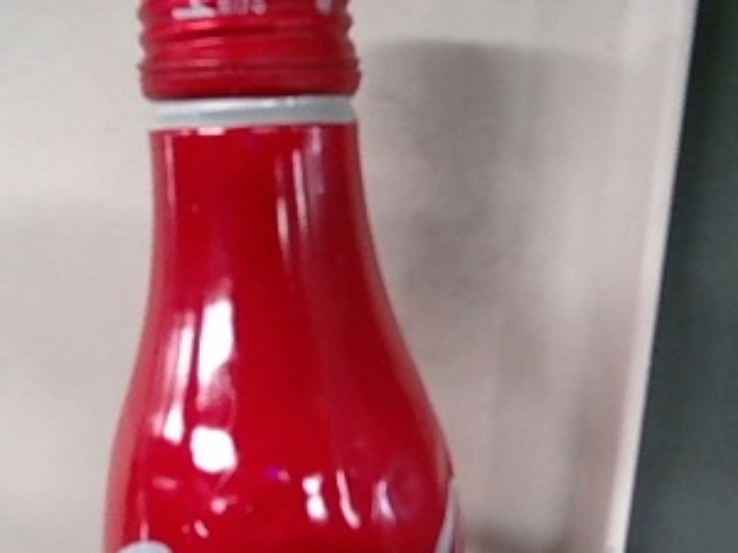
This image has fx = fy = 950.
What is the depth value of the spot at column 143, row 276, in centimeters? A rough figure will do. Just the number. 18
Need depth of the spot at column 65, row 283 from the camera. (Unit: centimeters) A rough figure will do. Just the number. 19
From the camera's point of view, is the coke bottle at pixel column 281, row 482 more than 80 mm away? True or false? True
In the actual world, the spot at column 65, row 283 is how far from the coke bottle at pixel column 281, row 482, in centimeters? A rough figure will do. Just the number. 10
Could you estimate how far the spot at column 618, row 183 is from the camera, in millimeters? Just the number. 169
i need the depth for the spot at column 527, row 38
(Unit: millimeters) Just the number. 169
